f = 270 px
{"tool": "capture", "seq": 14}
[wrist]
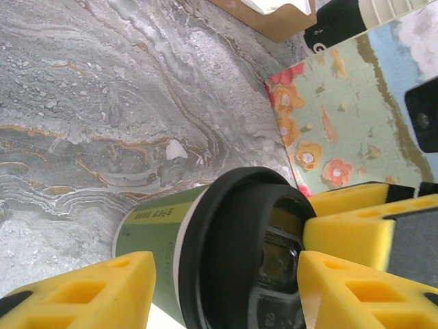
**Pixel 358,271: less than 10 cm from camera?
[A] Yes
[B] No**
A

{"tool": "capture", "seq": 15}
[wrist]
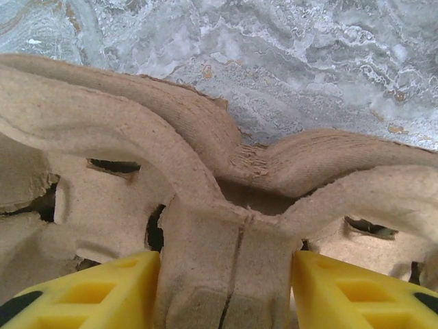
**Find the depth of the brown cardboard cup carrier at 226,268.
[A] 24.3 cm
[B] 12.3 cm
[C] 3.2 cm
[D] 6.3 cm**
D

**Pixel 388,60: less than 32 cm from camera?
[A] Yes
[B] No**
A

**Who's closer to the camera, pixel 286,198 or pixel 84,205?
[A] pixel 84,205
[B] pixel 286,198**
B

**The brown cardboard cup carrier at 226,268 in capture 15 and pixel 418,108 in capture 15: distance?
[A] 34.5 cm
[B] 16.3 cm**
B

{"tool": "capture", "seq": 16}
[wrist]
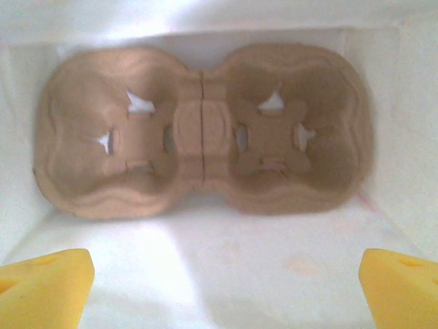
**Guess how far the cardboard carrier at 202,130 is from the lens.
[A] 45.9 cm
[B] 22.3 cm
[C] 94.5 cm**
B

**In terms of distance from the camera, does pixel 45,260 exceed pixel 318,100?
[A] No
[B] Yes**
A

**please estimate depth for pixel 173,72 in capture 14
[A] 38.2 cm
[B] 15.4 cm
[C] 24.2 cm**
C

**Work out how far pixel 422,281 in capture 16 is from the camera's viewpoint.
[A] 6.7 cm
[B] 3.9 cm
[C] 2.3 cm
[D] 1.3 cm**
A

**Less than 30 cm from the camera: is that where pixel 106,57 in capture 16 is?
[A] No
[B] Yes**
B

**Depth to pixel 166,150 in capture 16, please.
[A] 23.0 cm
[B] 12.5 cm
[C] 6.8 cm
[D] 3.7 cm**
A

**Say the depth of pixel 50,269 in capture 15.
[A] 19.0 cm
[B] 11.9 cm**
B

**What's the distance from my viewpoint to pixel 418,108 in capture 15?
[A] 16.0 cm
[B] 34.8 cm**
A

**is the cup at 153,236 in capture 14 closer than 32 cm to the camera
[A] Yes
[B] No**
A

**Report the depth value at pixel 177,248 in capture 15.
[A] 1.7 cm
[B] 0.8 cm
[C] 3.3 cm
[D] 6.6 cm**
D

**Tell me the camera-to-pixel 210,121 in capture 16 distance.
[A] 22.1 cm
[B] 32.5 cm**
A

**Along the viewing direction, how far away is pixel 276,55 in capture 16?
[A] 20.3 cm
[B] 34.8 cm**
A

